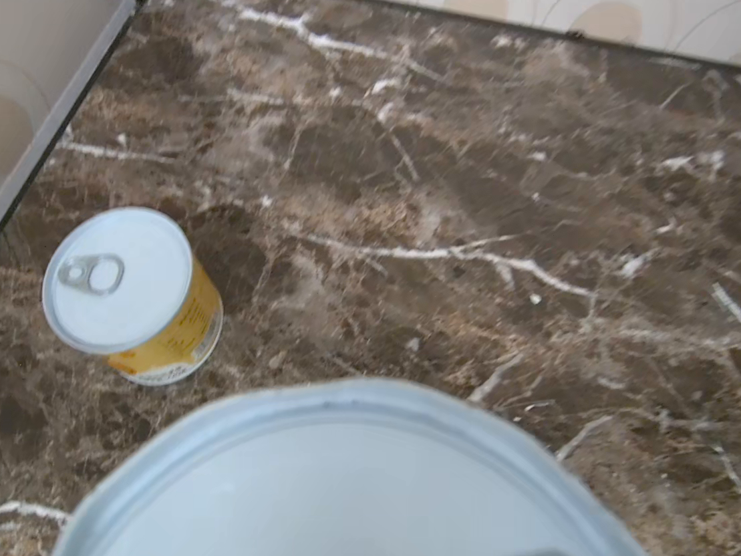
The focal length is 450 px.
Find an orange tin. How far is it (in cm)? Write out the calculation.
Position in the image: (134, 293)
Edge pixels: (102, 356), (177, 224)
Apparent size = sqrt((177 - 102)^2 + (356 - 224)^2) = 152 px
True size: about 7.1 cm
Distance from the camera = focal length * true size / apparent size = 450 * 7.1 / 152 = 21.0 cm
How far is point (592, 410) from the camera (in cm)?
25.7
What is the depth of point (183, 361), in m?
0.26
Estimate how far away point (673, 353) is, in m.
0.27
